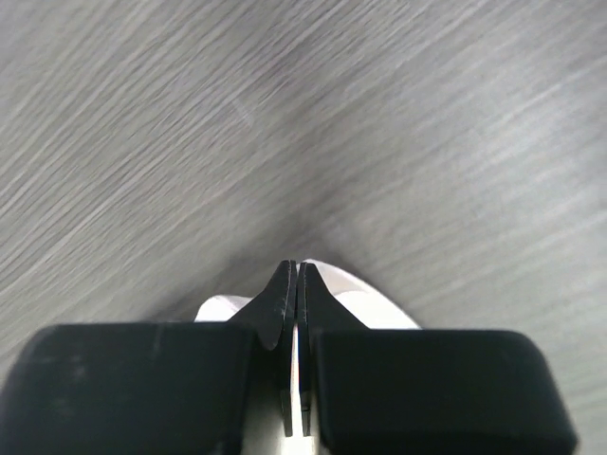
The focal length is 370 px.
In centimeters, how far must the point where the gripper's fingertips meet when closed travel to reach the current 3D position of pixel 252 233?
4.2

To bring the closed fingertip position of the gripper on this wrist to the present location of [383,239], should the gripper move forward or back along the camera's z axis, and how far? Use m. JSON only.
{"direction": "forward", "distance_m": 0.022}

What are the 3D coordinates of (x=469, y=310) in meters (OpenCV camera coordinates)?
(0.079, 0.040, 0.177)

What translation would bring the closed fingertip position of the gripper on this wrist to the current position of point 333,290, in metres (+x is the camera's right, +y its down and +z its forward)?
(0.016, 0.013, 0.030)

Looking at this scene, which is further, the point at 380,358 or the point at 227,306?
the point at 227,306

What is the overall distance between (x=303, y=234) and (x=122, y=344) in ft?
0.474

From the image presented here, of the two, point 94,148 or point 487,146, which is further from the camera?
point 94,148

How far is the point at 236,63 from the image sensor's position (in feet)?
0.505

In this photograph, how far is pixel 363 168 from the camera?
0.161 metres

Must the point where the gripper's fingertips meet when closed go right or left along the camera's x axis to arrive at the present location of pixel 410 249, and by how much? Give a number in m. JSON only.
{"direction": "right", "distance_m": 0.051}

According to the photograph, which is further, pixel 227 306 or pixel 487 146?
pixel 227 306

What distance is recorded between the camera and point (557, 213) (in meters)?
0.154

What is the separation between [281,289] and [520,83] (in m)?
0.118

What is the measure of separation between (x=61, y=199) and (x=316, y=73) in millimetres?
148

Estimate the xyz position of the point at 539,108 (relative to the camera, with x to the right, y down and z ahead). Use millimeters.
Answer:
(90, -46, 141)

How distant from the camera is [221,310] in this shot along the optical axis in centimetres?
18.7

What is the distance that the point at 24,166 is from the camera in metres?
0.191

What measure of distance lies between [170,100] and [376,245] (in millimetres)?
114

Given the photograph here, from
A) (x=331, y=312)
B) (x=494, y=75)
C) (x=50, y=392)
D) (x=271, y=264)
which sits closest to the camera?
(x=50, y=392)

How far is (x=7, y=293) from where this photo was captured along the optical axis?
22.7cm

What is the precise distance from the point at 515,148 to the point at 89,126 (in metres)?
0.190

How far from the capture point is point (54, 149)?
184mm

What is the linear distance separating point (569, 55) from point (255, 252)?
0.497 ft

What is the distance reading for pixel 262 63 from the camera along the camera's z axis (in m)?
0.152

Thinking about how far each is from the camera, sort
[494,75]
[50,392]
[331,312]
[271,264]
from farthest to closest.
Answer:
[271,264] → [494,75] → [331,312] → [50,392]

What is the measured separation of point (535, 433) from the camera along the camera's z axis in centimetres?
2.9

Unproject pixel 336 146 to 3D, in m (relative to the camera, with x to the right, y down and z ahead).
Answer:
(0.013, -0.035, 0.160)
